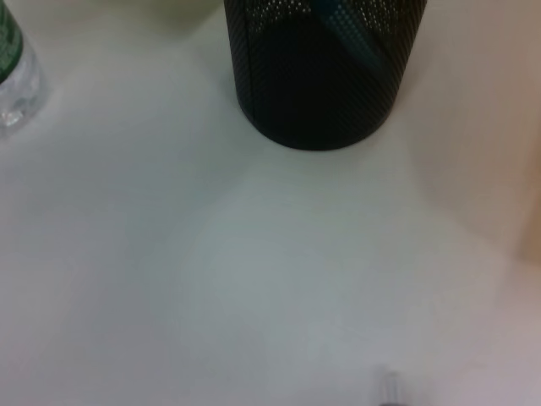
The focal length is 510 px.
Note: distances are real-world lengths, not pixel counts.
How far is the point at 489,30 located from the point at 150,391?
23.8cm

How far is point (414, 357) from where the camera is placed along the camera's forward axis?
198 millimetres

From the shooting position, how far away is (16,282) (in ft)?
0.70

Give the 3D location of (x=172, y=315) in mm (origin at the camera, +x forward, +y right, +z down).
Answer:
(207, -42, 45)

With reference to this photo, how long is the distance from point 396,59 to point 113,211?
0.14m

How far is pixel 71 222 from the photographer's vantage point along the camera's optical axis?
226 mm

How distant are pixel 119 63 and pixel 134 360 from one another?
15.0 cm

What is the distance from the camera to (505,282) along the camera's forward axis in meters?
0.21

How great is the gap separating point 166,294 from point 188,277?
1.1 centimetres

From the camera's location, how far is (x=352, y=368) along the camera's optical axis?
0.20m

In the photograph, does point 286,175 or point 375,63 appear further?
point 286,175

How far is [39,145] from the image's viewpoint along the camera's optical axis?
0.799ft

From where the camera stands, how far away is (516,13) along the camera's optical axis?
0.27 metres

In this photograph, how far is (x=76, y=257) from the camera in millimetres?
219

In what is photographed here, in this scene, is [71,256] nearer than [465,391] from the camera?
No

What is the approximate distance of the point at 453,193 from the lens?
0.751 ft

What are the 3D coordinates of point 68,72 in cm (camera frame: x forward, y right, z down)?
(26.2, -10.5, -6.7)

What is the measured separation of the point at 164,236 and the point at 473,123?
0.15m

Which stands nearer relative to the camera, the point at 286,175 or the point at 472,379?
the point at 472,379

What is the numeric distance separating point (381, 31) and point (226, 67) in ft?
0.34

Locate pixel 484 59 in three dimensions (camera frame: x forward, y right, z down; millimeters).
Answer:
(261, 106, -73)
